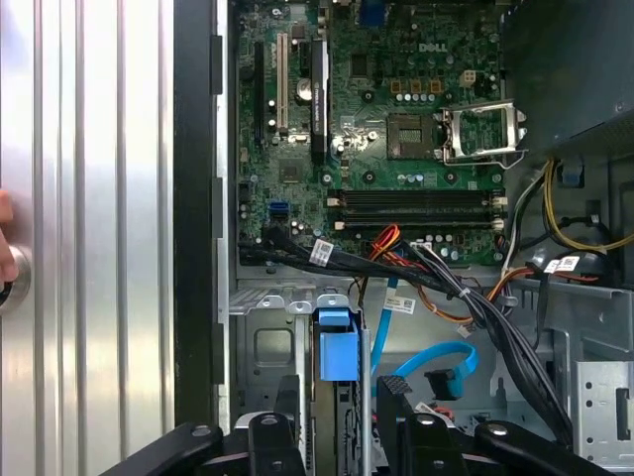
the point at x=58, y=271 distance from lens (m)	0.372
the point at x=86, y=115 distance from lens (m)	0.375
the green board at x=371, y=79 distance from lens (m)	0.363
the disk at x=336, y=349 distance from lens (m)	0.217
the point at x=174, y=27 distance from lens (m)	0.200
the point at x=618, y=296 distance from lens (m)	0.229
